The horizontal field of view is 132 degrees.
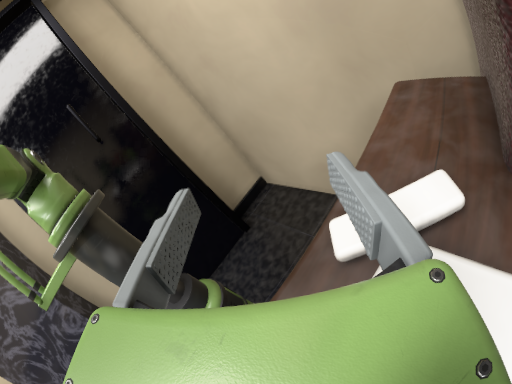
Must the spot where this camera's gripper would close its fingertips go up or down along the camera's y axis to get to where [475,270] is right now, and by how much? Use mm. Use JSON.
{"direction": "down", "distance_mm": 59}

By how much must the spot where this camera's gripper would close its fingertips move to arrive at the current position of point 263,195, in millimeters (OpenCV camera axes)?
(57, 33, 1605)

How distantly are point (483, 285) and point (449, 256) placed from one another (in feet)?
0.121

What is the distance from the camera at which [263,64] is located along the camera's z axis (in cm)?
80.2

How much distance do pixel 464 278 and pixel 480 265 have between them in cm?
1.7

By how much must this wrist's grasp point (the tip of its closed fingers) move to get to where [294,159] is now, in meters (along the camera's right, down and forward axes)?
(0.222, -0.184, 1.122)

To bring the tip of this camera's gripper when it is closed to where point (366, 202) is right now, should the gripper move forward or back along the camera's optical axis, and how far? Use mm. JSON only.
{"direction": "back", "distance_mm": 63}

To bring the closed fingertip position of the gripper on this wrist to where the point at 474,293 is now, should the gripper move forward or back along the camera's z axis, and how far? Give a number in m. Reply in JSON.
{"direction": "back", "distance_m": 0.063}

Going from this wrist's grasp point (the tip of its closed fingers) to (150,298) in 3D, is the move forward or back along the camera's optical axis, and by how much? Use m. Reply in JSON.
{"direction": "back", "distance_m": 0.064}

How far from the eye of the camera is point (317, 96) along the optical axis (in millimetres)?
777

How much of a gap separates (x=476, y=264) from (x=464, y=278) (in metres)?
0.015

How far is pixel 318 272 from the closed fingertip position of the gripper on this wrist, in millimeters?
121

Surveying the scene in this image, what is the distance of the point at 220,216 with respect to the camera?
1439 mm

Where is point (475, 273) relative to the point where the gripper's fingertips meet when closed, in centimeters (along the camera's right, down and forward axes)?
(14.8, 6.1, -5.5)

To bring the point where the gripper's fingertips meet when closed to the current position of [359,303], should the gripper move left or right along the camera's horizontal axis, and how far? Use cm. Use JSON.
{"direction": "right", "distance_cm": 1.9}

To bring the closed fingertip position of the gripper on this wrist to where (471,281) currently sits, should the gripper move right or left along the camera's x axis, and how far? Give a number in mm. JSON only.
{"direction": "right", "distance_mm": 143}

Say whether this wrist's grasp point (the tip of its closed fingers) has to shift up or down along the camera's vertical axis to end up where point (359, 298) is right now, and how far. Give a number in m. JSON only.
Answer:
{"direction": "down", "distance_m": 0.028}

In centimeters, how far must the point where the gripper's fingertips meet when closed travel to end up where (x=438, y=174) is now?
17.7

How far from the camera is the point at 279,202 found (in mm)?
1570

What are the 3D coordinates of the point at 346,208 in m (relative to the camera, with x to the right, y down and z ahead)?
(0.047, 0.009, 0.109)
